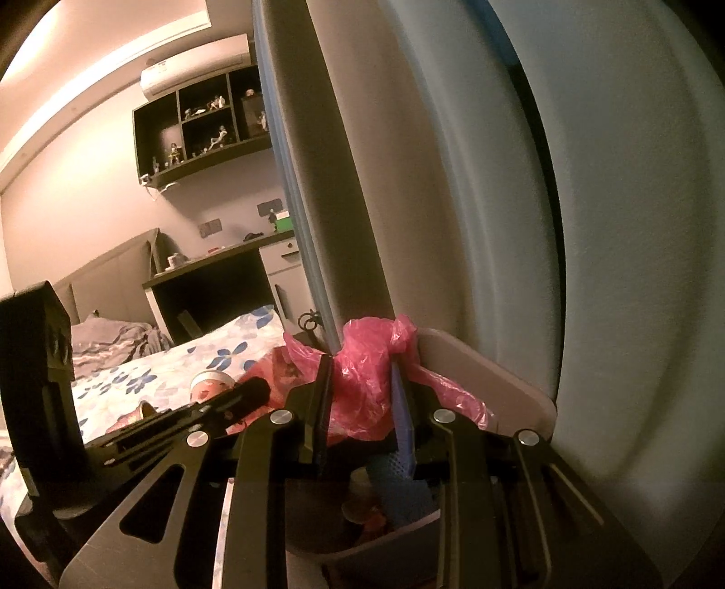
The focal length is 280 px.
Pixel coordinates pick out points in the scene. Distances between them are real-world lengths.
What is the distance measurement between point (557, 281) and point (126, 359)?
5.274 feet

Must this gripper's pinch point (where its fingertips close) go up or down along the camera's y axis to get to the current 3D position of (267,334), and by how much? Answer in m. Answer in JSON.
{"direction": "down", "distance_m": 0.043}

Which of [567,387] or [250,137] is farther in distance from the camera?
[250,137]

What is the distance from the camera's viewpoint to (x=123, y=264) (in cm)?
138.7

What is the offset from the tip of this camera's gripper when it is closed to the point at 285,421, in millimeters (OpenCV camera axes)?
(-23, 1, -53)

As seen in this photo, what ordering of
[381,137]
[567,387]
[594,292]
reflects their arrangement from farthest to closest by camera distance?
[381,137]
[567,387]
[594,292]

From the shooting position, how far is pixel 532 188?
14.6 cm

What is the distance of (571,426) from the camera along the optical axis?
0.133 m

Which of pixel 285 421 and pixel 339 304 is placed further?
pixel 339 304

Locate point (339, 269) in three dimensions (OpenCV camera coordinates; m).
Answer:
(-0.031, -0.040, 0.423)

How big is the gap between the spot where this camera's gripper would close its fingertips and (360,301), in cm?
30.9

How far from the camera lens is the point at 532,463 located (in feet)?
0.177

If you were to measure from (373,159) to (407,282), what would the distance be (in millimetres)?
159

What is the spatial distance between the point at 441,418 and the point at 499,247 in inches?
6.59

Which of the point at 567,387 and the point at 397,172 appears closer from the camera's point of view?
the point at 567,387

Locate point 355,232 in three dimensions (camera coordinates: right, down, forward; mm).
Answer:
(-6, -92, 398)

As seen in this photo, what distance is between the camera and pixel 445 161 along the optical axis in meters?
0.256

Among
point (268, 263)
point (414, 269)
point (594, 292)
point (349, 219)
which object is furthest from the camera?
point (268, 263)

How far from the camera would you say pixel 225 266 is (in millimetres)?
1536

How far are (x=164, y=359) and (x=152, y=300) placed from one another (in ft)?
3.172

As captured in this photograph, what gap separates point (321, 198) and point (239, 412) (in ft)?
1.064

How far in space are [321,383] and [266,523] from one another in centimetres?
5.9

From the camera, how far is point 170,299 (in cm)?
140.8

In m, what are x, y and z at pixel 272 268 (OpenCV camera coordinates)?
(-0.449, -0.141, 1.394)

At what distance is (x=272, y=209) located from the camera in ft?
6.057

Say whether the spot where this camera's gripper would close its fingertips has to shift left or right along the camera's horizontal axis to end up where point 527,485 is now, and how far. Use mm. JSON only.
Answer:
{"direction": "right", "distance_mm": 41}

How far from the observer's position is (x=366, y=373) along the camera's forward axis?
0.391 feet
